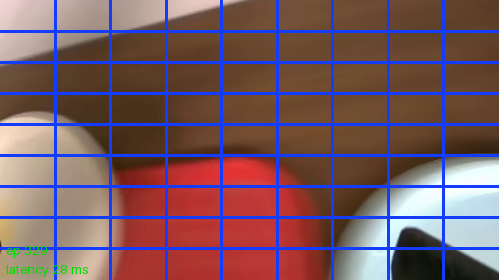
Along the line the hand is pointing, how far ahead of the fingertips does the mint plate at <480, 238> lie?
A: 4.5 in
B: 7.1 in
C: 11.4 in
A
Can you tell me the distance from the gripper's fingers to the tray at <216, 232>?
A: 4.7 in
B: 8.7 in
B
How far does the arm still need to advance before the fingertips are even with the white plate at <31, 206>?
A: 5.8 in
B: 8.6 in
B
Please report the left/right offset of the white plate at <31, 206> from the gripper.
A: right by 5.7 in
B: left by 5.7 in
B
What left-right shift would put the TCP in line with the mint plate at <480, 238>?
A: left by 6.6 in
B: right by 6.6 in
B
